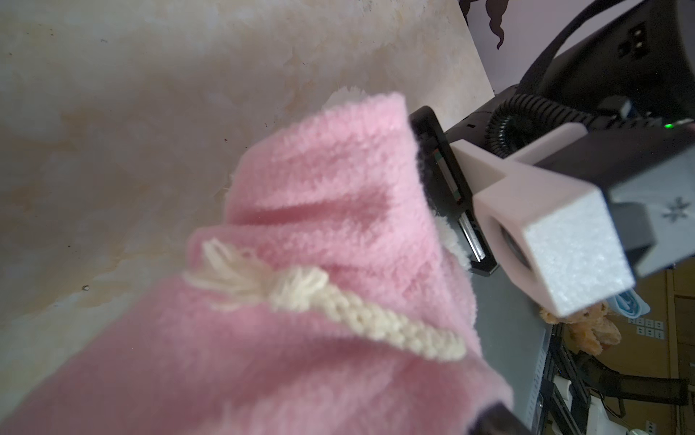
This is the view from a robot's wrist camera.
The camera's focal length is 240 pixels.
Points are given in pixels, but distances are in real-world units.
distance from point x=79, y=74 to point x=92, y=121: 3.1 cm
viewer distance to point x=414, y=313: 5.4 cm
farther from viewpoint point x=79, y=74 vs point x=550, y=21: point x=550, y=21
